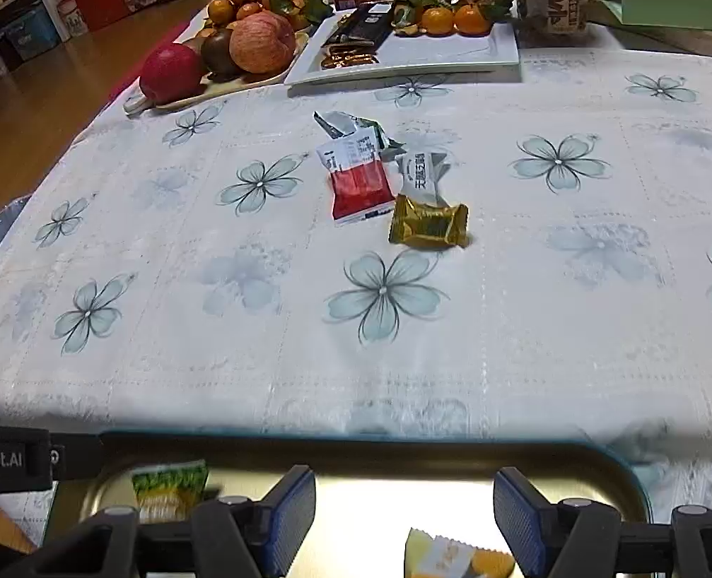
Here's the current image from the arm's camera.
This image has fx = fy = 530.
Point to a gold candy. (430, 224)
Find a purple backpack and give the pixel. I can't see the purple backpack here.
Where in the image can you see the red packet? (360, 185)
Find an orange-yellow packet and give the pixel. (451, 574)
